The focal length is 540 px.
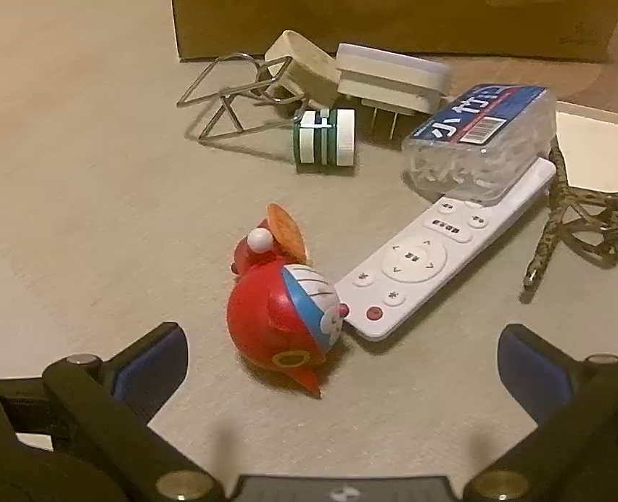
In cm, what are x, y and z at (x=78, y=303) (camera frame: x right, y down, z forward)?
(-10.9, 2.7, 24.0)

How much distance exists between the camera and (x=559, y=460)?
0.211 ft

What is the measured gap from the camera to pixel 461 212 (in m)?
0.26

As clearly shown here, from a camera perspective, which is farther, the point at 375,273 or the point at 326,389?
the point at 375,273

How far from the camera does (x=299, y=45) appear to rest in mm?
301

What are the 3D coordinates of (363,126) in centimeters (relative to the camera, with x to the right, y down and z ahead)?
(3.2, -7.4, 31.6)

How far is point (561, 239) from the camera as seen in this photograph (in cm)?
26.8

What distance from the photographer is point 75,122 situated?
316 millimetres

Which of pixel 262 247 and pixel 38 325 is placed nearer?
pixel 262 247

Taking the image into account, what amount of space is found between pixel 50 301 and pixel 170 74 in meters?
0.18

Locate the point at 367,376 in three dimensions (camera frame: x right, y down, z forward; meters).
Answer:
(0.024, 0.053, 0.224)

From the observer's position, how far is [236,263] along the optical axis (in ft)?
0.74

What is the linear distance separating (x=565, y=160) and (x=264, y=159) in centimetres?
18.3

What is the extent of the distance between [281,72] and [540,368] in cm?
22.5

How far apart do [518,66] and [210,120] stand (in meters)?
0.23

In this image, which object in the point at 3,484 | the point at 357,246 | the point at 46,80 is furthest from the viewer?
the point at 46,80

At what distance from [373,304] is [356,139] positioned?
4.70 inches

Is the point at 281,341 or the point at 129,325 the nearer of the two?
the point at 281,341

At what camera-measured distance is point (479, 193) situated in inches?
10.10

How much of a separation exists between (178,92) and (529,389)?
0.29 meters

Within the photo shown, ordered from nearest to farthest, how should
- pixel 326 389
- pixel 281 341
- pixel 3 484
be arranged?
pixel 3 484, pixel 281 341, pixel 326 389

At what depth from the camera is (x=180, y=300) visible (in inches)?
9.60

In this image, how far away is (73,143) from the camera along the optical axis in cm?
30.5
